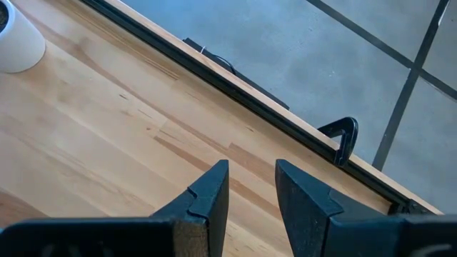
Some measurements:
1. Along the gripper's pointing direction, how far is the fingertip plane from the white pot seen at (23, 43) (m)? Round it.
approximately 0.28 m
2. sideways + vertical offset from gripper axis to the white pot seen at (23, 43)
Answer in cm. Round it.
33 cm left, 5 cm up
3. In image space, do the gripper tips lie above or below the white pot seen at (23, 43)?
below
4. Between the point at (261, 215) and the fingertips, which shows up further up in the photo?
the fingertips
